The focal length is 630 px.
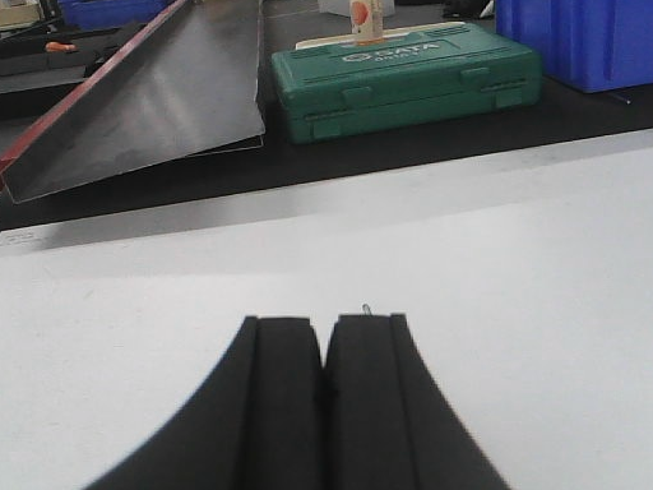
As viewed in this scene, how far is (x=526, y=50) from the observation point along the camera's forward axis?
0.793 meters

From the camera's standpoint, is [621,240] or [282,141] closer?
[621,240]

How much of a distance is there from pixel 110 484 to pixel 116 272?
58.1 centimetres

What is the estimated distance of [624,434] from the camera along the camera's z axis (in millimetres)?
373

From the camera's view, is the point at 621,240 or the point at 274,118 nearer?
the point at 621,240

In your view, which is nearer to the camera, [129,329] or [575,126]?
[129,329]

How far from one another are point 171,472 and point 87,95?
1053 mm

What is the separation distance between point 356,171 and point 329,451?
0.712 metres

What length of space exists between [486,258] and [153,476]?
1.700 feet

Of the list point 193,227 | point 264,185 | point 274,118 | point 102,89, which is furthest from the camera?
point 102,89

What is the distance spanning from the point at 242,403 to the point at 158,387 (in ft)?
1.301

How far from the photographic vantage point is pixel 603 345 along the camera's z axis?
44.4cm

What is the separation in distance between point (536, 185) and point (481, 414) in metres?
0.359

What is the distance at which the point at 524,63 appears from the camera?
78.8 cm

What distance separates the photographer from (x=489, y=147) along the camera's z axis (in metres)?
0.797

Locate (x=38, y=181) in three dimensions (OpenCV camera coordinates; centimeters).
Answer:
(-33.5, -7.4, 73.3)

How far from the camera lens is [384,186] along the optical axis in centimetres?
74.1

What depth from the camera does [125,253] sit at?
66.4 cm

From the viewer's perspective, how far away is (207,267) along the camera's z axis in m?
0.617

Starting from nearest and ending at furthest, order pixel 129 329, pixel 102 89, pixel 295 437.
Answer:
pixel 295 437 < pixel 129 329 < pixel 102 89

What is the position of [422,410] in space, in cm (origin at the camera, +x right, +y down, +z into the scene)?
(1.4, 2.3, 9.2)

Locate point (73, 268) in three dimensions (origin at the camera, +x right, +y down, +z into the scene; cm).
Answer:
(-25.8, 2.4, 64.9)

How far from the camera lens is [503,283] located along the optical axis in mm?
528
